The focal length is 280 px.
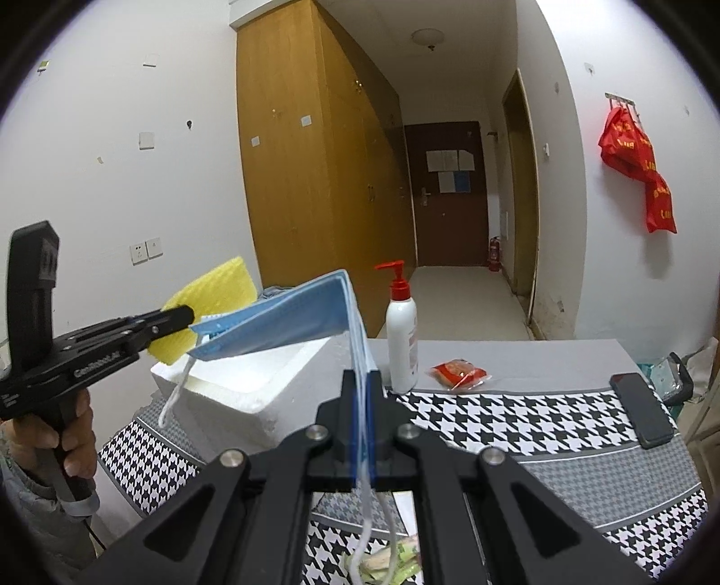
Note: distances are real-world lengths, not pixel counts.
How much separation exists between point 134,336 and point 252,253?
1643 mm

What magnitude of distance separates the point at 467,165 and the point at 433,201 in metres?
0.716

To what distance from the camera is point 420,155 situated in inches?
129.99

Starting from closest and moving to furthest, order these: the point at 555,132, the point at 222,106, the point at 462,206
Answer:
1. the point at 555,132
2. the point at 222,106
3. the point at 462,206

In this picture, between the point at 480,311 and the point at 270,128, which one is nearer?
the point at 270,128

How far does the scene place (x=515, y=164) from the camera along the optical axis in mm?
2072

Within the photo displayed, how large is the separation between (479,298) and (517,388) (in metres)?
2.452

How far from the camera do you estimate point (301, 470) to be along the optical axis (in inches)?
2.47

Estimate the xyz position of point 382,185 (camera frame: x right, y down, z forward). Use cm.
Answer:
(19.0, -105.6, 224.1)

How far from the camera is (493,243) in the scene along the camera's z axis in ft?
10.785

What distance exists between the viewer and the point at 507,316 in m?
2.169

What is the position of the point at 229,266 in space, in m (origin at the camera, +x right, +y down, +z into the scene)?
(-0.107, -0.032, 0.206)

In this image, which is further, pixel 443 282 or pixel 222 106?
pixel 443 282

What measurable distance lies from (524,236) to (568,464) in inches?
103.65

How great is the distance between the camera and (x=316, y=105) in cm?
117.7

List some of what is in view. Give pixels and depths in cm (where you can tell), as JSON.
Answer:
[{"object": "black phone", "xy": [641, 407]}, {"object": "houndstooth cloth", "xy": [495, 418], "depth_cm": 32.6}, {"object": "white pump bottle", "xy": [402, 342], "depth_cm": 37.8}, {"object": "masks", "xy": [288, 319], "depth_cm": 12.9}, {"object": "yellow net", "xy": [216, 288]}, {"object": "box", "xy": [252, 396], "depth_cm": 19.0}]

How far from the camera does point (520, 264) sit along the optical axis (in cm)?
243.0

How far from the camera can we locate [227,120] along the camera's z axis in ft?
4.117
